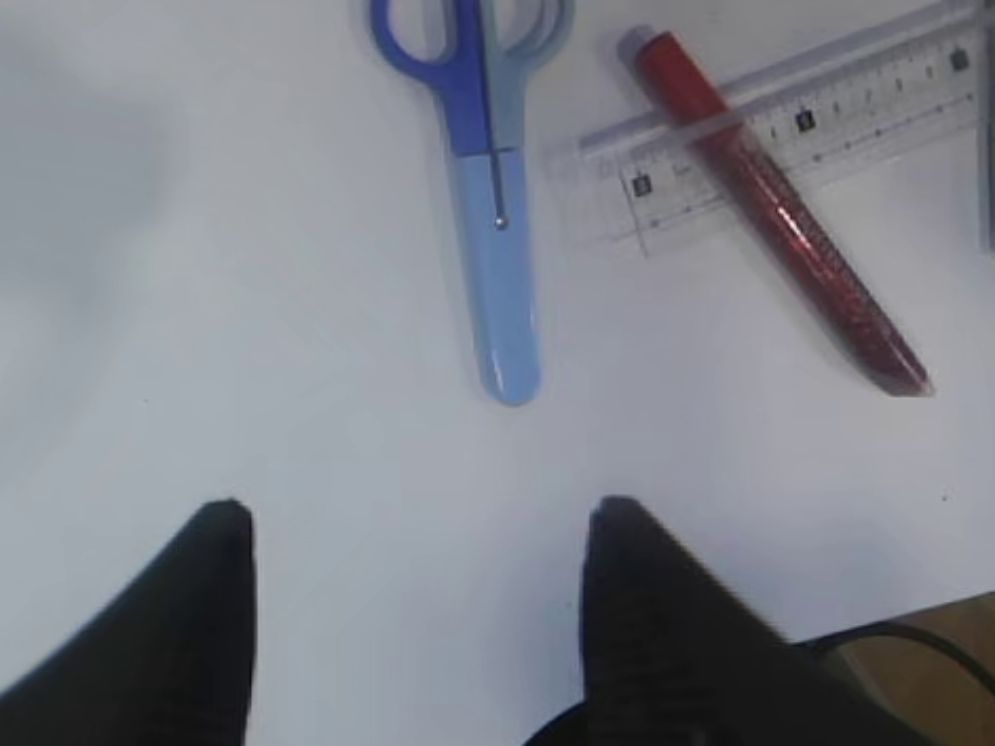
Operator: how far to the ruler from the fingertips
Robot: roughly 0.232m
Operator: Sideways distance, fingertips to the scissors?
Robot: 0.016m to the right
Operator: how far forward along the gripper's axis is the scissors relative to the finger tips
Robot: roughly 0.169m
